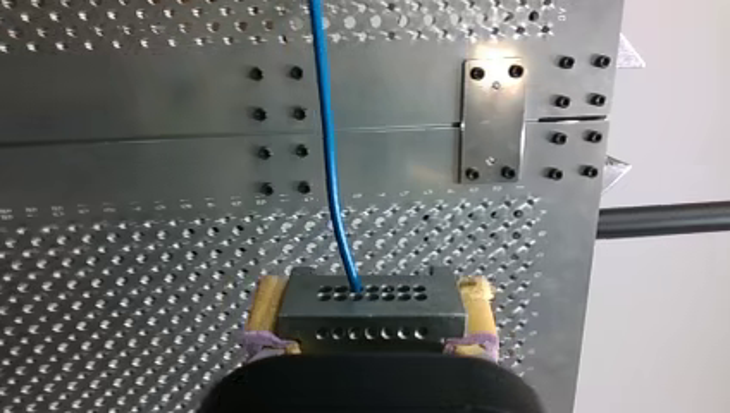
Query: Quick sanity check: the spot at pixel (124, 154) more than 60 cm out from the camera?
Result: no
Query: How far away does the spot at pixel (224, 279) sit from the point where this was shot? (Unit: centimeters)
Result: Estimated at 44.7 cm.
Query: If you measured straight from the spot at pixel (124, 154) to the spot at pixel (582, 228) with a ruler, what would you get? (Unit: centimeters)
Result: Straight line: 38.7 cm.
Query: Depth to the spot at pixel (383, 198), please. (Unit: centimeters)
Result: The spot at pixel (383, 198) sits about 43.5 cm away.
